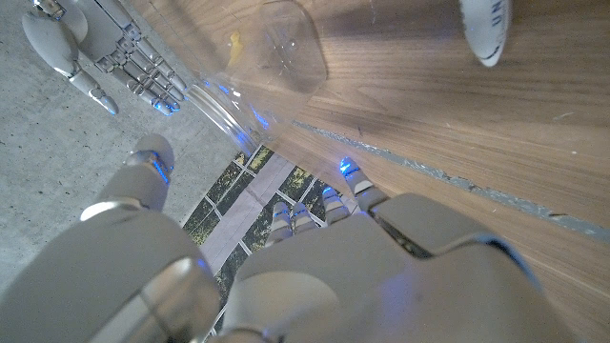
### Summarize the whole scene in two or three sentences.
A grey robotic hand with blue lights on its fingers fills the lower part of the view, beside the worn edge of a brown table. A clear, see-through container is near the table edge, and another robotic hand is visible at the upper left. Beyond the table is a grey floor with a section of dark, speckled rectangles separated by pale strips.

### How much extra depth does the point at pixel (274, 51) have over point (533, 111) (millimetres)? Tell me briefly.
Depth-wise, the point at pixel (274, 51) exceeds point (533, 111) by 71 mm.

### dist the point at pixel (274, 51) to point (188, 63) (millimetres)? Answer in a sentence.
The distance of the point at pixel (274, 51) from point (188, 63) is about 688 mm.

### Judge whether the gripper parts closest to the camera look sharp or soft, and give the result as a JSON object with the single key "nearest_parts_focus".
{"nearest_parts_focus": "soft"}

### Work out whether point (188, 63) or point (380, 86) is the more distant one. Answer in a sentence.
Of point (188, 63) and point (380, 86), the camera is farther from point (188, 63).

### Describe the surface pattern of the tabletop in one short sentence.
It has a brown wood-grain pattern of fine streaks.

### What's the distance to point (149, 118) from the camera position (millimetres)? Tell me briefly.
The z-distance from the camera to point (149, 118) is 771 mm.

